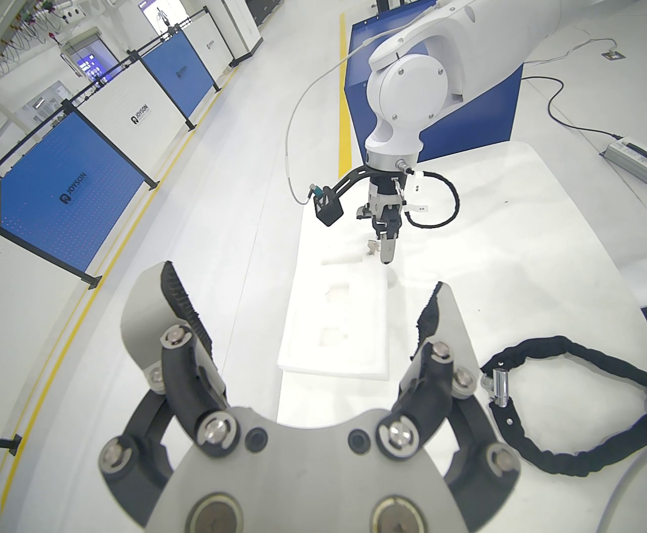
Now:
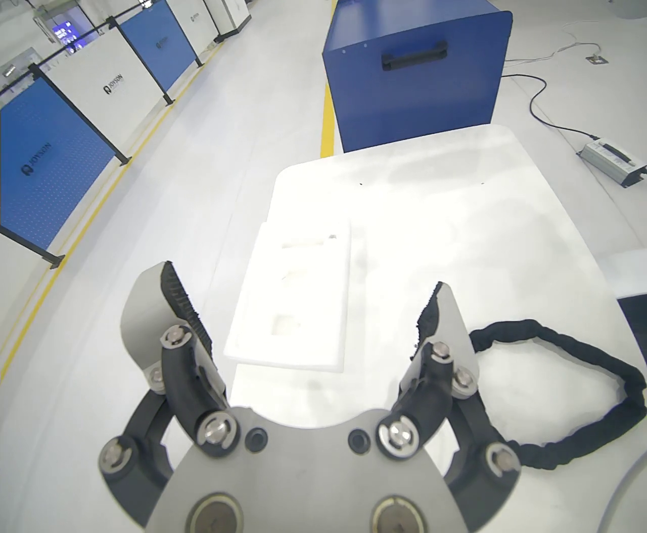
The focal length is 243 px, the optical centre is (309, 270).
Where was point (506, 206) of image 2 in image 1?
[532, 223]
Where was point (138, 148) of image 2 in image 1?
[165, 173]
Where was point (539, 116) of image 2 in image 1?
[558, 118]
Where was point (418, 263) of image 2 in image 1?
[448, 282]
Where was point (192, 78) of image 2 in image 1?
[211, 103]
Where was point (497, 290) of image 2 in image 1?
[527, 308]
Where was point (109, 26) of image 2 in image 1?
[132, 60]
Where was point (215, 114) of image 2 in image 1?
[235, 136]
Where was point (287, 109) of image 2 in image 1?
[304, 127]
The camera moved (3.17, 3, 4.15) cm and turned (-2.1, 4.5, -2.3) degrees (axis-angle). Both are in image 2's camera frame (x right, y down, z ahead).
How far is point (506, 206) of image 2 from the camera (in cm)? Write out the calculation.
Same point in image 1: (532, 223)
Lens distortion: too large to triangulate
Estimated depth ≈ 44.1 cm
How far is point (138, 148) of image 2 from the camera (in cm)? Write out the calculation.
Same point in image 1: (165, 173)
Lens distortion: too large to triangulate
Estimated depth ≈ 295.0 cm
